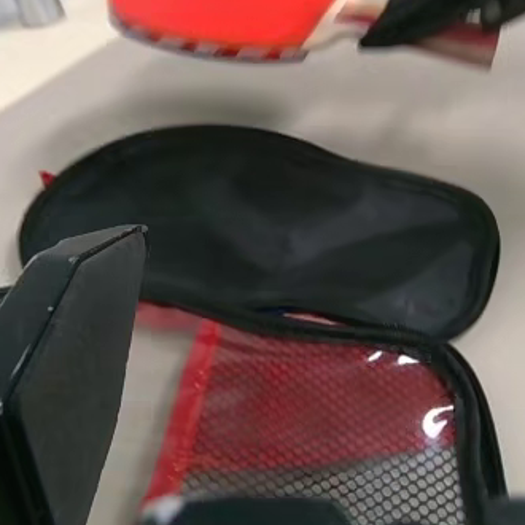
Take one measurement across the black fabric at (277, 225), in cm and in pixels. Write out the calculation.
Actual span ≈ 27.6 cm
Opposite edges: (38, 196), (496, 252)
Span in the image = √((496 - 38)² + (252 - 196)²) = 461 px
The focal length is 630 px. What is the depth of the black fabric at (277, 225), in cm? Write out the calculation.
Distance from the camera = focal length × actual span / span in the image = 630 × 27.6 / 461 = 37.7 cm
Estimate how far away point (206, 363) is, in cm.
27.0
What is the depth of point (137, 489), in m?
0.235
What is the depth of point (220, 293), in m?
0.309
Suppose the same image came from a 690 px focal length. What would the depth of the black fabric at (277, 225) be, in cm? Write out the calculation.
Distance from the camera = focal length × actual span / span in the image = 690 × 27.6 / 461 = 41.3 cm
